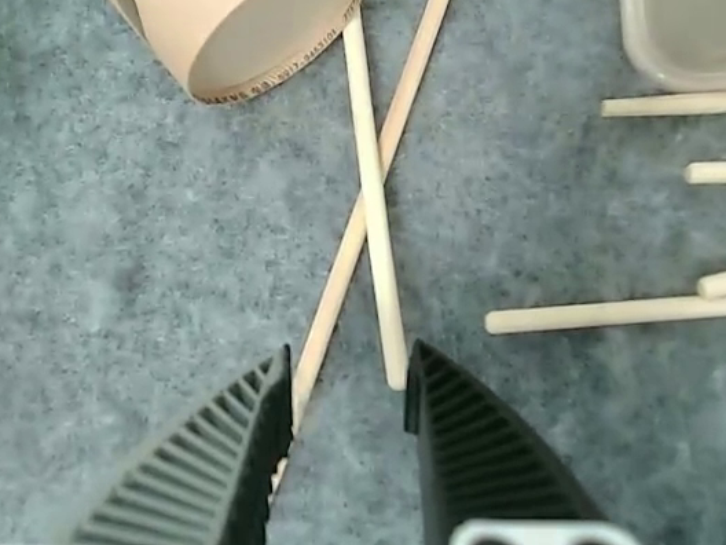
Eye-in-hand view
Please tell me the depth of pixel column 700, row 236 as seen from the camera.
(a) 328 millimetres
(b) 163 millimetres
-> (b) 163 millimetres
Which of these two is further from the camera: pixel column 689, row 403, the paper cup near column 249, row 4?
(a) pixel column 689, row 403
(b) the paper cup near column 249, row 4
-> (a) pixel column 689, row 403
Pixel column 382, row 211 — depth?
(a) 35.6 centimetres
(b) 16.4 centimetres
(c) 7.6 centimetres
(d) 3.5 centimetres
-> (b) 16.4 centimetres
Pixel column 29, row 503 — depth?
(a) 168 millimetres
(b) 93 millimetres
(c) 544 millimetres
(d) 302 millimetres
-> (a) 168 millimetres
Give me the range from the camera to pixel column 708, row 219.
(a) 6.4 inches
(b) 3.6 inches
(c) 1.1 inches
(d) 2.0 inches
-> (a) 6.4 inches
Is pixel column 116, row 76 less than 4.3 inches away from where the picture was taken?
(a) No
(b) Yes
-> (a) No
